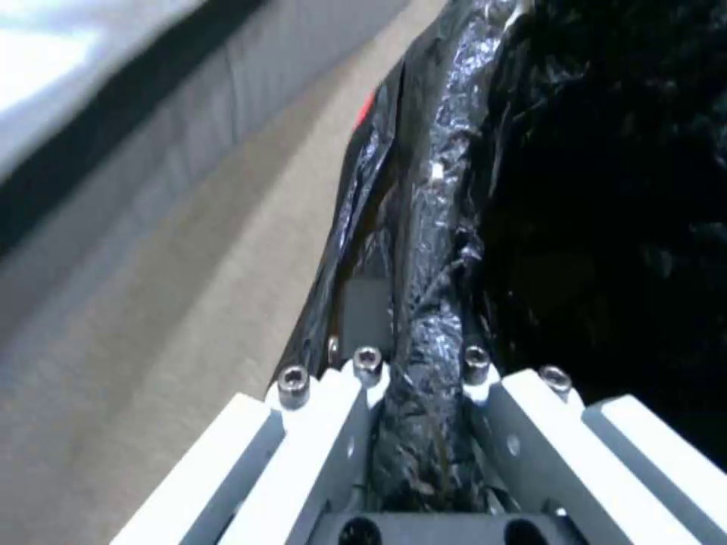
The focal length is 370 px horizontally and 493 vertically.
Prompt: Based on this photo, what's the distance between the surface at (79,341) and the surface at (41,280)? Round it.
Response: Roughly 3 inches.

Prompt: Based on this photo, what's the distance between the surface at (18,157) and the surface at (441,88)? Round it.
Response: Roughly 12 inches.

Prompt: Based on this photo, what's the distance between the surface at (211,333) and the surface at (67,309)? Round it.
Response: Roughly 7 inches.

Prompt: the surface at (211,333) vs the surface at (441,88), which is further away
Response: The surface at (211,333).

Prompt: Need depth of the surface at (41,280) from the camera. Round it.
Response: Roughly 17 inches.

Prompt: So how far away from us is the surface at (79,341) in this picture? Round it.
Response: Roughly 18 inches.

